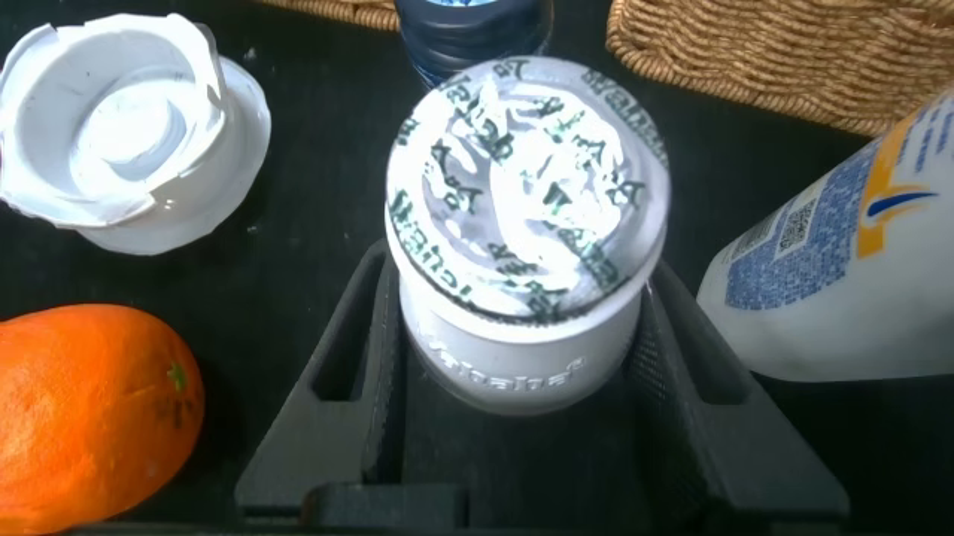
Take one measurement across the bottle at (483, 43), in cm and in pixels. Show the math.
Physical size ≈ 4.1 cm
Endpoints: (406, 43), (546, 43)
Size in pixels = 546 - 406 = 140 px
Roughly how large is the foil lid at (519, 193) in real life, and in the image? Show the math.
Physical size ≈ 5.0 cm
Endpoints: (417, 269), (638, 106)
Size in pixels = √((638 - 417)² + (269 - 106)²) = 275 px
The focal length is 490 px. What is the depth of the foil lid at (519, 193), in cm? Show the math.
Depth = focal length × physical size / size in pixels = 490 × 5.0 / 275 = 8.9 cm
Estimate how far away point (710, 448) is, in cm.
8.1
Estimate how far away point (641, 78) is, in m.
0.210
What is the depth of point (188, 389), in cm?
16.6
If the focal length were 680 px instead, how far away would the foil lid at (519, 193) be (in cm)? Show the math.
Depth = focal length × physical size / size in pixels = 680 × 5.0 / 275 = 12.4 cm
